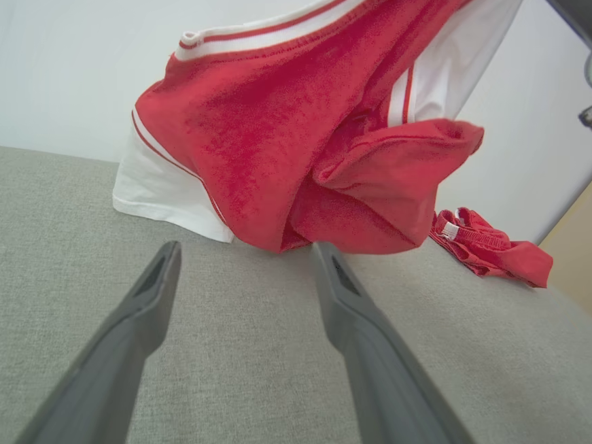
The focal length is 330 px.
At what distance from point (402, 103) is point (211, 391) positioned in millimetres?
233

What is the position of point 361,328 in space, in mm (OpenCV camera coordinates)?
(14, 23, 76)

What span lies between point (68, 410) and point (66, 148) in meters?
0.55

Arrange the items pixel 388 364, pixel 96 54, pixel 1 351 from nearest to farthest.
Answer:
pixel 388 364 → pixel 1 351 → pixel 96 54

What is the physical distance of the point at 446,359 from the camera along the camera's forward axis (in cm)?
32.6

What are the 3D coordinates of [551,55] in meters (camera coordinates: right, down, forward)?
(0.557, -0.366, 0.790)

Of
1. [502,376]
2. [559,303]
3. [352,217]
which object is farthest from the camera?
[559,303]

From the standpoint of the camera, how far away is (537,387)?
35.3cm

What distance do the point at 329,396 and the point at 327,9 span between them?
255 mm

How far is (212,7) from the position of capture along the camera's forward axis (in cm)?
46.9

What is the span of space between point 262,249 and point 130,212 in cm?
13.9

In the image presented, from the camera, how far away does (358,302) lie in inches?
3.21

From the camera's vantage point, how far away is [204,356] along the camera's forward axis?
22.5 cm

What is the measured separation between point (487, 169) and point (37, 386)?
1001mm

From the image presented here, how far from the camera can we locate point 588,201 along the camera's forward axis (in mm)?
1081

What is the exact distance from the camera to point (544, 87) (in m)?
0.83

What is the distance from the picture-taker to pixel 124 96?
47.6cm

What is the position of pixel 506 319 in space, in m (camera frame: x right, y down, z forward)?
(0.248, 0.117, 0.435)

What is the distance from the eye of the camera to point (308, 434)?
0.22 metres

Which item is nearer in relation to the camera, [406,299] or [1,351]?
[1,351]

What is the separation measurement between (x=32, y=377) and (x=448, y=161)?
0.29m

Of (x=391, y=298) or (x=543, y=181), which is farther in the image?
(x=543, y=181)

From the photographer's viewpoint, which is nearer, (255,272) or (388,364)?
(388,364)
